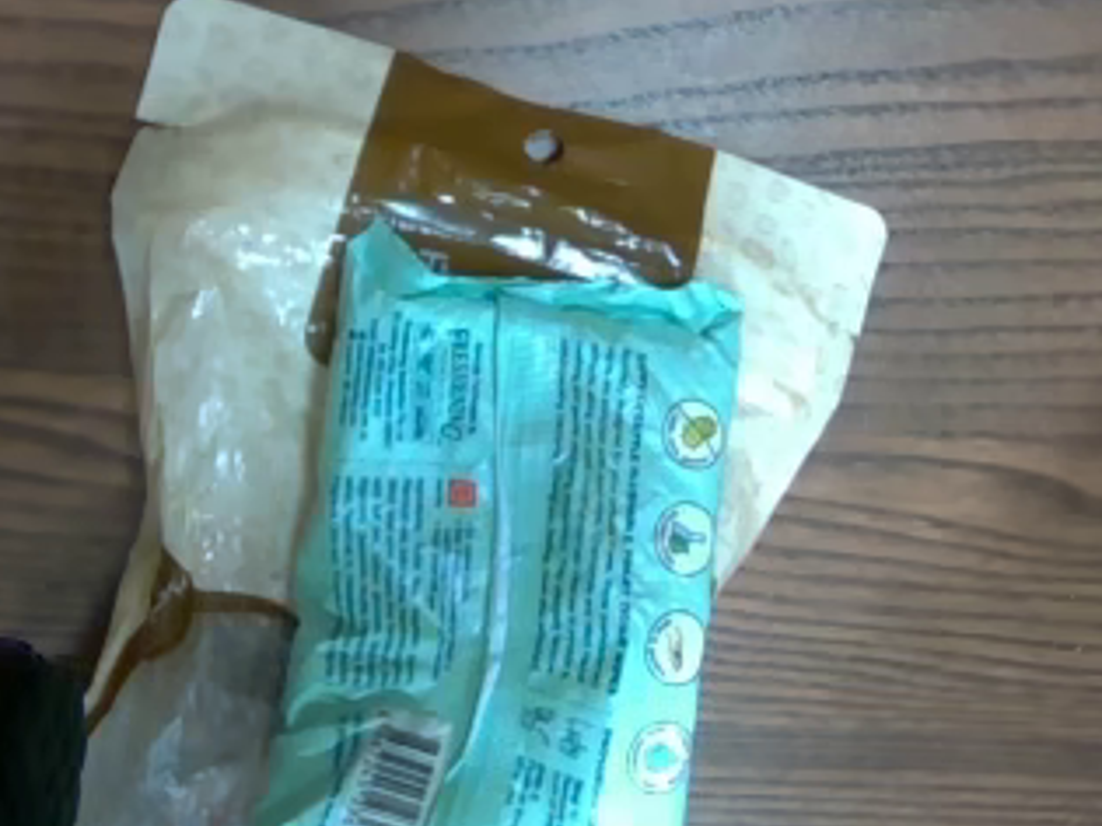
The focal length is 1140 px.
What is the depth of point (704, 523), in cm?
20.6
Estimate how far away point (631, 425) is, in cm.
20.5
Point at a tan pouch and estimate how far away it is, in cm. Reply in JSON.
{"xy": [537, 201], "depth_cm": 22.3}
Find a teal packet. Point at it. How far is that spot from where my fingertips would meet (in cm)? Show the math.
Where the fingertips would meet: at (596, 710), depth ≈ 9.5 cm
Teal packet: at (502, 582), depth ≈ 20.1 cm
Ahead = object depth - fingertip depth = 20.1 - 9.5 = 10.6 cm
Right of the fingertips ≈ -1.8 cm
Down from the fingertips ≈ 1.5 cm
Straight-line distance = sqrt(ahead^2 + right^2 + down^2) = sqrt(10.6^2 + (-1.8)^2 + 1.5^2) = 10.9 cm
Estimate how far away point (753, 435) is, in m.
0.242
